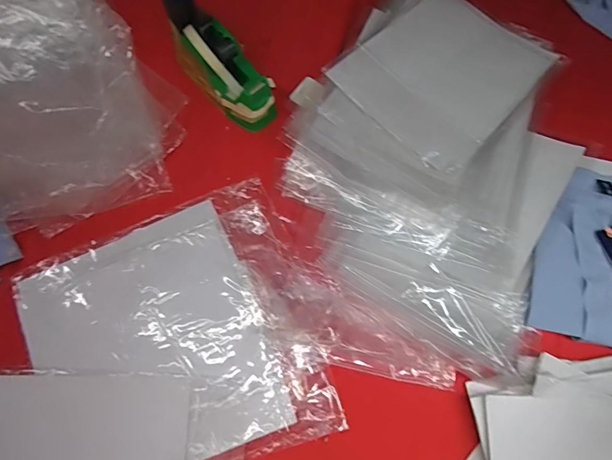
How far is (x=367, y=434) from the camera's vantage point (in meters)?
0.473

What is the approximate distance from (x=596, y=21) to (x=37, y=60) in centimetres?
89.5

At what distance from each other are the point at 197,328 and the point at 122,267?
4.88 inches

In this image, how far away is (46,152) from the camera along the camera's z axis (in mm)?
538

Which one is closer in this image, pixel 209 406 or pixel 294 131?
pixel 209 406

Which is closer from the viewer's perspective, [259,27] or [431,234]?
[431,234]

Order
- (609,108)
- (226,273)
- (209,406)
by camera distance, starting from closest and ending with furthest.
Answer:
(209,406), (226,273), (609,108)

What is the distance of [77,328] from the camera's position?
0.482 meters

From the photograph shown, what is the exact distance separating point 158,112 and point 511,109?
1.664 ft

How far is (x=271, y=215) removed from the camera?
0.537 m

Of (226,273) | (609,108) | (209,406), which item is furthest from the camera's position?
(609,108)

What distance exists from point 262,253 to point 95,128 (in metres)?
0.298

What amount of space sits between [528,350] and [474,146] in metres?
0.265

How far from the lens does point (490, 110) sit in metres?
0.550

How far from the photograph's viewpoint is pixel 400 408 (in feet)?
1.579

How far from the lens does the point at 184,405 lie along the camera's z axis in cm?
46.4

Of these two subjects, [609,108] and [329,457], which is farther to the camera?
[609,108]

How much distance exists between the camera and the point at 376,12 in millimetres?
611

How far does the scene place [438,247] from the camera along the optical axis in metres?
0.484

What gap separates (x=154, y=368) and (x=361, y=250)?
0.940 feet

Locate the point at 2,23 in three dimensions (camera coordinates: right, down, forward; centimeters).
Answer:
(-43.0, -29.2, 56.5)

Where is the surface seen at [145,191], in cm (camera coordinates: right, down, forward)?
(-21.6, -5.1, 53.7)

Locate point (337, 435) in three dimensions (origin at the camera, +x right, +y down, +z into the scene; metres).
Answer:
(0.036, 0.239, 0.470)
